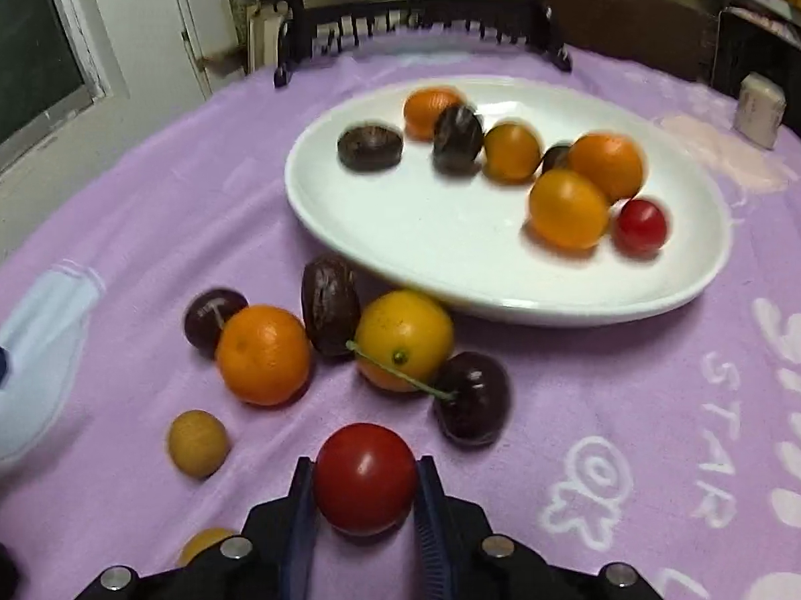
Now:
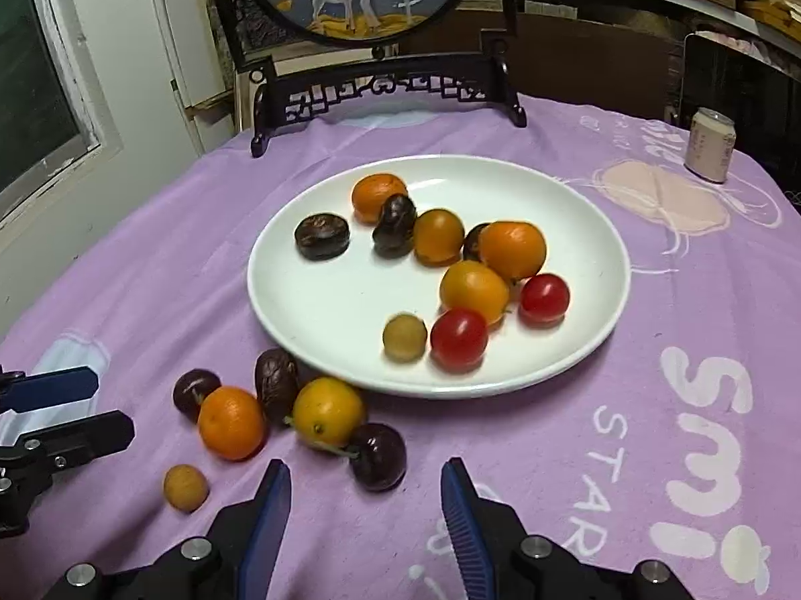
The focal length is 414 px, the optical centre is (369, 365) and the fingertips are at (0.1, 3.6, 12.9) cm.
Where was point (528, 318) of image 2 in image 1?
[627, 245]
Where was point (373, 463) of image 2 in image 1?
[475, 406]
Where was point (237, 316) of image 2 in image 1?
[266, 234]
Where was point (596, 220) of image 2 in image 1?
[679, 155]
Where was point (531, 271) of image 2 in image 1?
[630, 191]
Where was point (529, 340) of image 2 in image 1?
[631, 270]
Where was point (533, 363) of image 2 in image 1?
[644, 293]
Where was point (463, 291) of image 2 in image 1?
[559, 203]
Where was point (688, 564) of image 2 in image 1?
out of view
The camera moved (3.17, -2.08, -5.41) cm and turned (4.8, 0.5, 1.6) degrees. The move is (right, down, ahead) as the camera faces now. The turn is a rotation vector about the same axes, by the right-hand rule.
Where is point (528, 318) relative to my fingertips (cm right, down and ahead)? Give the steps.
In image 1: (627, 245)
Lens distortion: too large to triangulate
Depth by eye ≈ 23.7 cm
Right of the camera ≈ 9.6 cm
Down from the camera ≈ -2.8 cm
From the fingertips = (right, down, depth) - fingertips = (9.6, -2.8, 23.7) - (0.1, 3.6, 12.9) = (9.5, -6.4, 10.8) cm
Would closing now pinch that exact spot? no
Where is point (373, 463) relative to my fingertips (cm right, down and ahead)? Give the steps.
In image 1: (475, 406)
Lens distortion: small
Without the rotation = (475, 406) rotated by (-4.8, -0.5, -1.6) degrees = (474, 438)
Shift in x = 474 - 373 = 101 px
Pixels from centre = 474 - 369 = 105 px
Depth = (focal length * move right - pixels from centre * move ahead) / shift = (414 * 3.17 - 105 * (-5.41)) / 101 = (1312.38 - (-568.05)) / 101 = 1880.43 / 101 = 18.6 cm
Right of the camera = (x - centre x) * depth / focal length = (373 - 369) * 18.6 / 414 = 0.2 cm
Down from the camera = (y - centre y) * depth / focal length = (463 - 365) * 18.6 / 414 = 4.4 cm
From the fingertips = (right, down, depth) - fingertips = (0.2, 4.4, 18.6) - (0.1, 3.6, 12.9) = (0.1, 0.8, 5.7) cm
Would closing now pinch that exact spot? no
